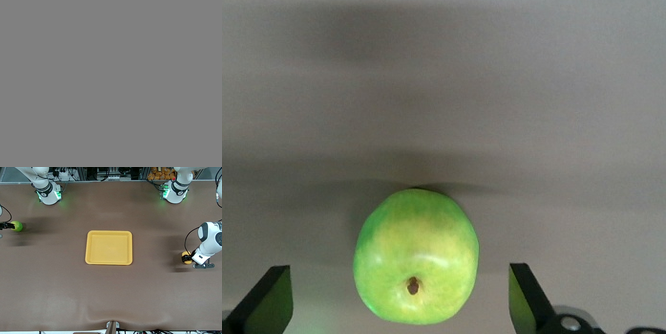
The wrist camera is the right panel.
Operator: Check the distance from my fingertips to the apple seen at (417, 255). Round it.
Robot: 5 centimeters
